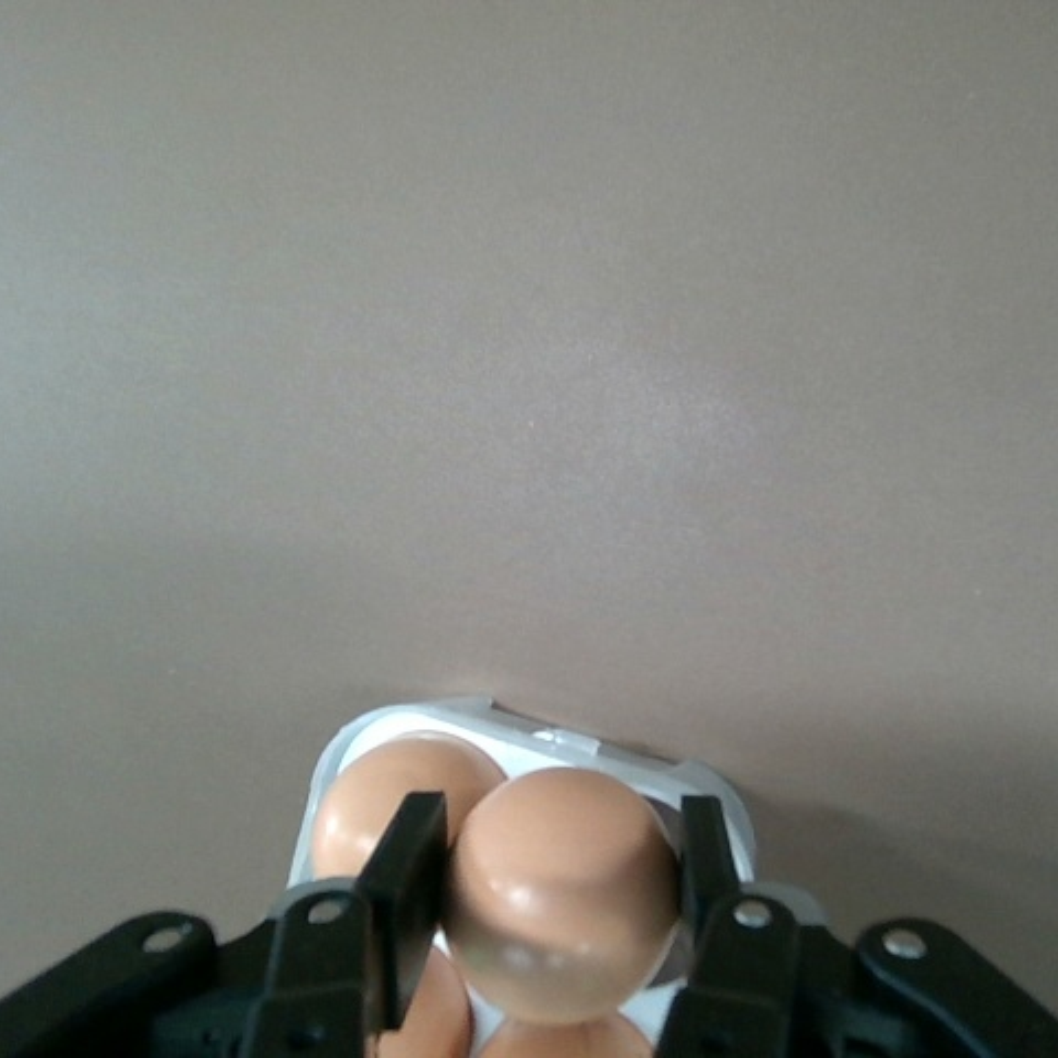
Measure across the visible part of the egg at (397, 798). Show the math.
True size: about 4.0 cm
Edges: (314, 825), (499, 767)
Apparent size = sqrt((499 - 314)^2 + (825 - 767)^2) = 194 px
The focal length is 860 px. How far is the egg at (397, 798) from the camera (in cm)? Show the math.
Distance = focal length * true size / apparent size = 860 * 4.0 / 194 = 17.7 cm
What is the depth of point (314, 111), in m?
0.245
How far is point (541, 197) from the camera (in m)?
0.228
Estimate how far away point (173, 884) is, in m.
0.238
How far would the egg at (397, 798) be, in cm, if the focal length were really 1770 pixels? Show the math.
Distance = focal length * true size / apparent size = 1770 * 4.0 / 194 = 36.5 cm
